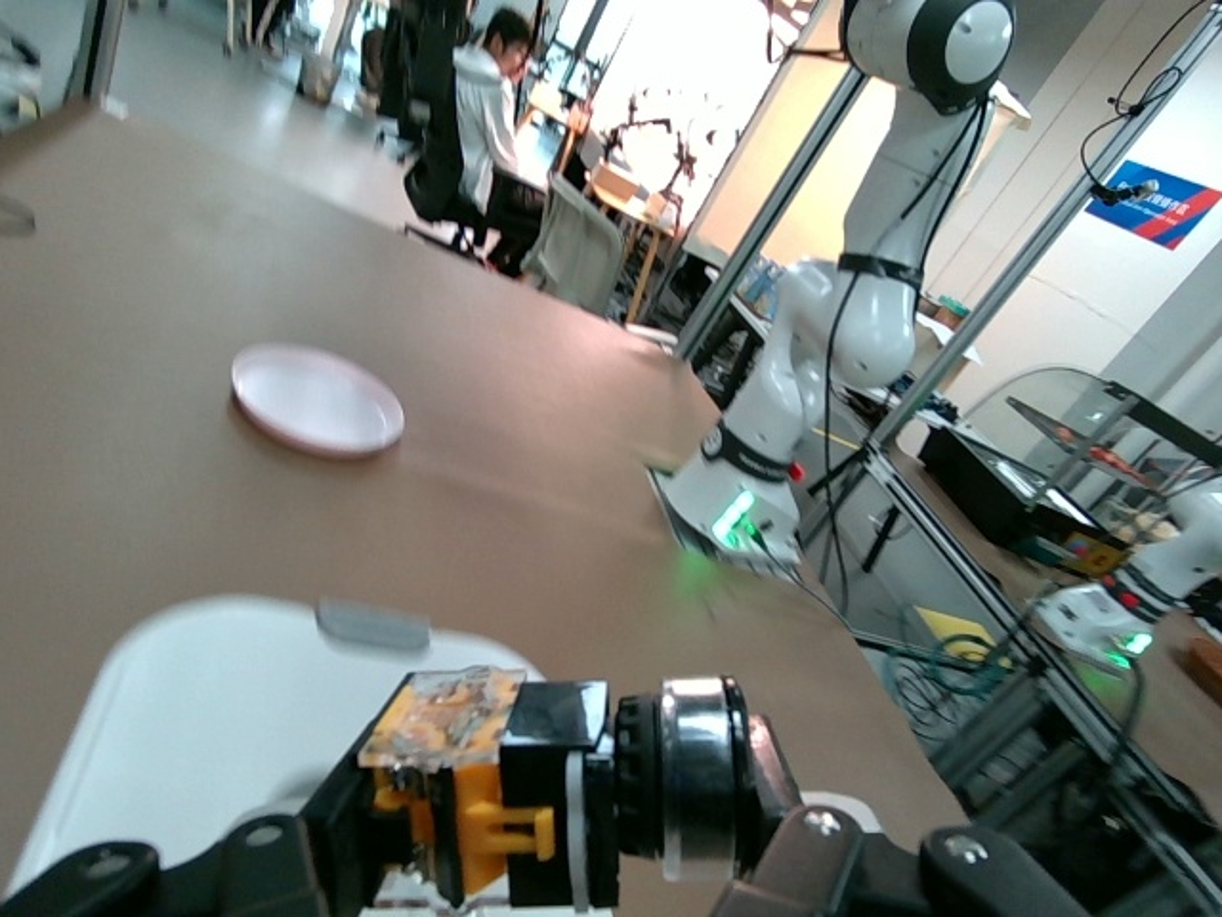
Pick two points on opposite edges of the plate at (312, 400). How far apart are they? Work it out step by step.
Real size ≈ 18.9 cm
Edge pixels: (232, 373), (402, 430)
Size in pixels = √((402 - 232)² + (430 - 373)²) = 179 px
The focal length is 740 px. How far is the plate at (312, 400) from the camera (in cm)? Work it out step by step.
Distance from the camera = focal length · real size / size in pixels = 740 · 18.9 / 179 = 78.1 cm
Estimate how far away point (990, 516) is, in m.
1.758
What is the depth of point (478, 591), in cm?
73.3
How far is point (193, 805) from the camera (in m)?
0.444
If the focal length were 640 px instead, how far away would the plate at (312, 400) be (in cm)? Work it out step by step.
Distance from the camera = focal length · real size / size in pixels = 640 · 18.9 / 179 = 67.6 cm
